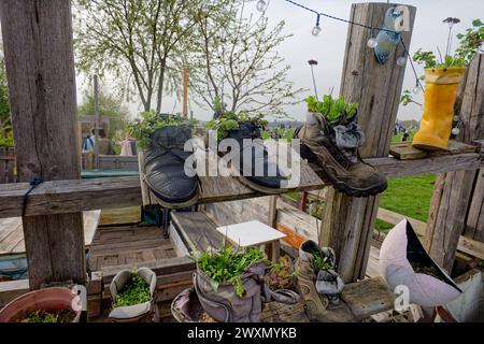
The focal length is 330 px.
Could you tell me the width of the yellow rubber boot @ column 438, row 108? 9.2 centimetres
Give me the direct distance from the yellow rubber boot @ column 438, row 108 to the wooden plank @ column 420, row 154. 15.0 centimetres
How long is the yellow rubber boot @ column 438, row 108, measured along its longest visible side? 25.4 centimetres
